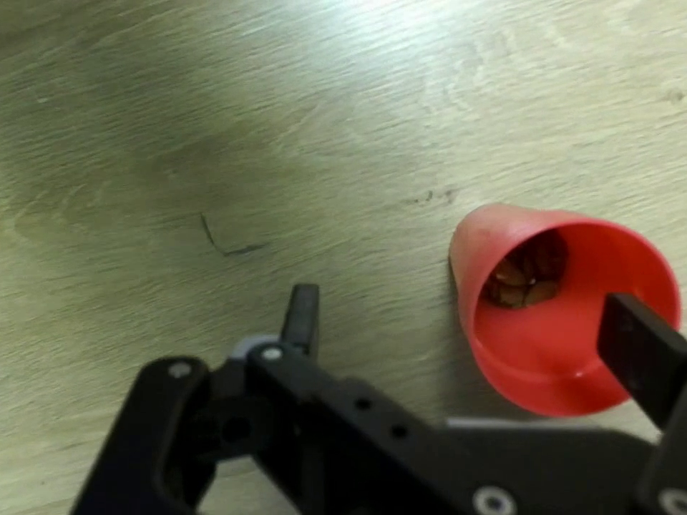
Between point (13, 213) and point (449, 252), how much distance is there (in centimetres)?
24.1

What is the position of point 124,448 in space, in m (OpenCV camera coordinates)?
(-0.036, 0.032, 0.087)

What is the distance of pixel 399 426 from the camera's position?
8.7 cm

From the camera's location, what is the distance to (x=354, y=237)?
0.290 m

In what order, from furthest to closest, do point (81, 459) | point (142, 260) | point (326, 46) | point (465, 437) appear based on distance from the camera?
point (81, 459), point (142, 260), point (326, 46), point (465, 437)

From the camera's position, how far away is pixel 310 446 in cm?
9.7

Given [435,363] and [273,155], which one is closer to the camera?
[273,155]

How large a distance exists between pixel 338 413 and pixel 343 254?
0.205 m

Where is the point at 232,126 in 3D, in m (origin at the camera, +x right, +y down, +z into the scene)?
(-0.059, -0.069, 0.278)

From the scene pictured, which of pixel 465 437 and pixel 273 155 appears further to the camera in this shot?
pixel 273 155

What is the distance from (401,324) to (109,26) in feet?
0.723

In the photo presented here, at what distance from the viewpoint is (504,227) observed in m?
0.223

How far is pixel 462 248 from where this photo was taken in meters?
0.248

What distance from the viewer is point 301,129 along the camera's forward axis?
27.7 cm

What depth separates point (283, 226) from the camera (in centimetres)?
28.9

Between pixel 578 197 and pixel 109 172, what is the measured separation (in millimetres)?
253

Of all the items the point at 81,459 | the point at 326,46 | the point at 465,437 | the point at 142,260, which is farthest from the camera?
the point at 81,459

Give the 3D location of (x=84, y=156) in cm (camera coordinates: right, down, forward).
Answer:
(-13.9, -5.4, 28.4)

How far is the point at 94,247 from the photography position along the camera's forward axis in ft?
0.972

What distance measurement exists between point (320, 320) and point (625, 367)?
183mm

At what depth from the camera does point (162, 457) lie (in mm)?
85

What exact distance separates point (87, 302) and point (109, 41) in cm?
14.4

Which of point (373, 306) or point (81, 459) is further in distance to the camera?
point (81, 459)
